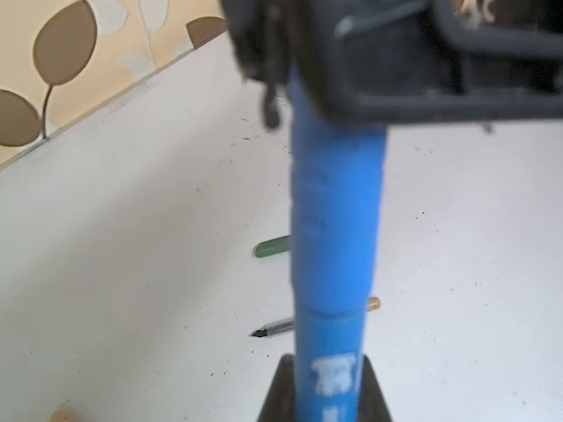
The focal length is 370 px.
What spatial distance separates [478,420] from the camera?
30.0 centimetres

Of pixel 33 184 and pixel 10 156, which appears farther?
pixel 10 156

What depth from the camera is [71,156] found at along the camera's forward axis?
508mm

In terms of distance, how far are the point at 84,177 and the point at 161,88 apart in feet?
0.58

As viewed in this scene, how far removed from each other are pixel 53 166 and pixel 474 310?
20.49 inches

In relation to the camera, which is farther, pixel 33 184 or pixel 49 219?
pixel 33 184

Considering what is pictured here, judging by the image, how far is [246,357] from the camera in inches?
13.66

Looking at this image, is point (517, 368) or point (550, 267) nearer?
point (517, 368)

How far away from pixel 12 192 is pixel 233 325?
322 mm

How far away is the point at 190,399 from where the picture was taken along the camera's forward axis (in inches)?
13.15

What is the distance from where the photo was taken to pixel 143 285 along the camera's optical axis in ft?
1.30

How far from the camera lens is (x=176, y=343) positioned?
36.0cm

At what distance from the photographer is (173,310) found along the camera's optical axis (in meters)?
0.38

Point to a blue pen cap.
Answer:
(334,209)

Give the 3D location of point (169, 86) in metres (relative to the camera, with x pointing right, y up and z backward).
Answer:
(-0.173, 0.185, -0.582)

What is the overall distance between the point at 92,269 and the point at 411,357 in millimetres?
327

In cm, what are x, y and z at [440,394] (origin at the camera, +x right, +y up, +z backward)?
(13.7, -14.4, -31.4)

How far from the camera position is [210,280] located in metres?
0.39
